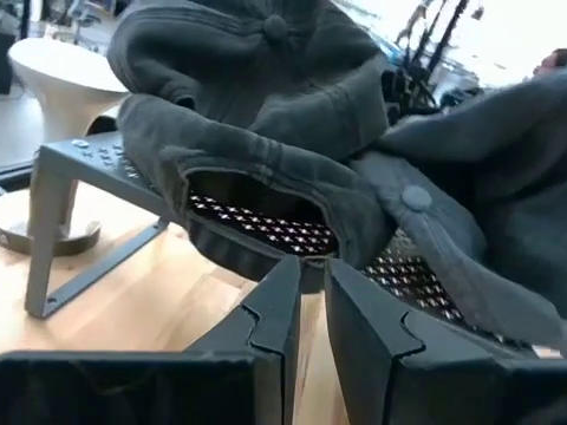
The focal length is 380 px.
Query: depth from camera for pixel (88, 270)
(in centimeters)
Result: 35.7 centimeters
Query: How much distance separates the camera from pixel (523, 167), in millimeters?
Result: 237 millimeters
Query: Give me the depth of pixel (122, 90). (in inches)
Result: 13.0 inches
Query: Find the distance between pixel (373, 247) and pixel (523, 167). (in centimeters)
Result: 10.9 centimeters
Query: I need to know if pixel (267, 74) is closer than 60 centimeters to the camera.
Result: Yep
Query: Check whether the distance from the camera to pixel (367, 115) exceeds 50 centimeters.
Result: Nope
